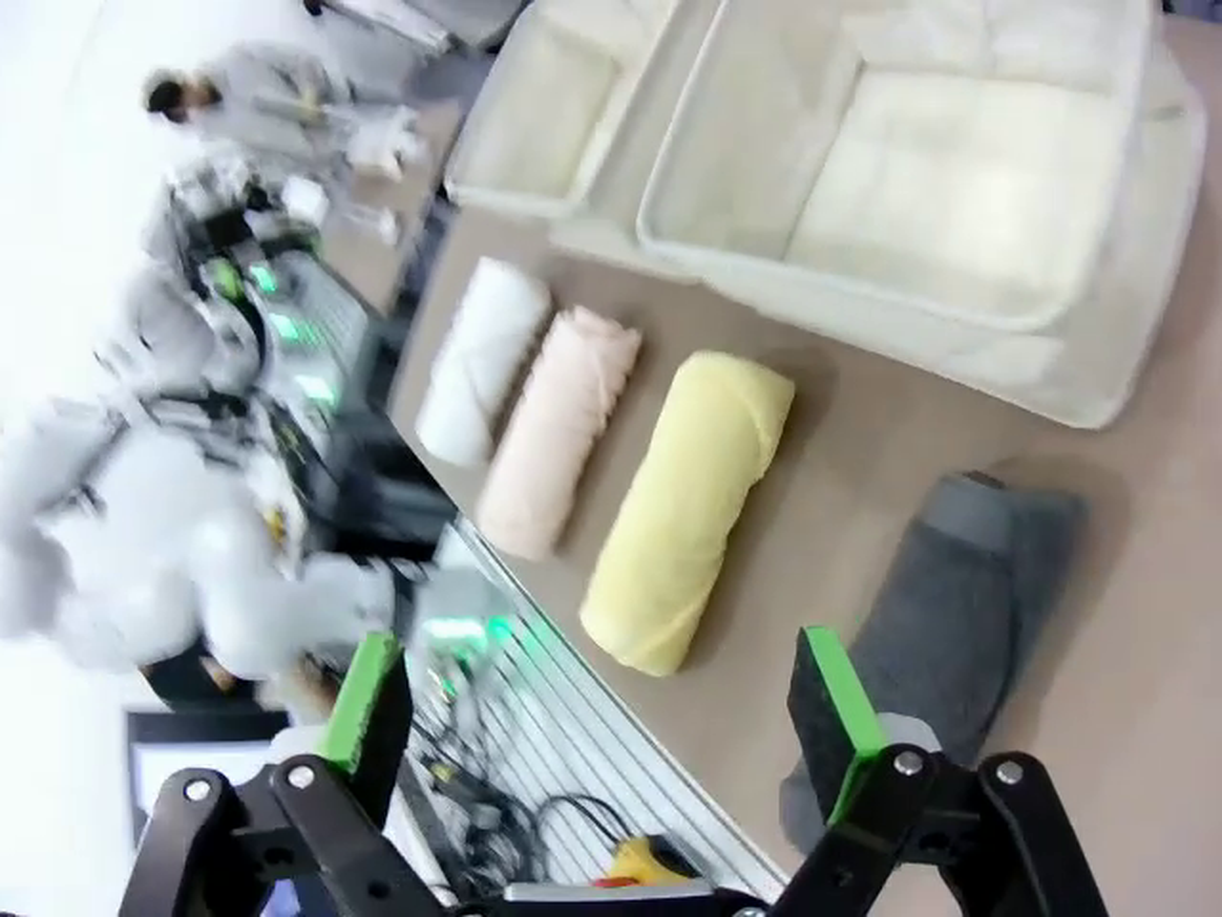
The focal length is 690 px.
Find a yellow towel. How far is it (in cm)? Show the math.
Position in the image: (722, 415)
Endpoints: (620, 662), (747, 361)
Span in the image = sqrt((747 - 620)^2 + (662 - 361)^2) = 327 px
Real span ≈ 21.1 cm
Distance from the camera = focal length * real span / span in the image = 690 * 21.1 / 327 = 44.5 cm
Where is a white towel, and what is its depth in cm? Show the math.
Position in the image: (506, 304)
Endpoints: (441, 459), (518, 269)
Span in the image = sqrt((518 - 441)^2 + (459 - 269)^2) = 205 px
Real span ≈ 21.3 cm
Distance from the camera = focal length * real span / span in the image = 690 * 21.3 / 205 = 71.7 cm
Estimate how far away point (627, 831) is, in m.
0.685
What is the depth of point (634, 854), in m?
0.606
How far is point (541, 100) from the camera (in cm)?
63.2
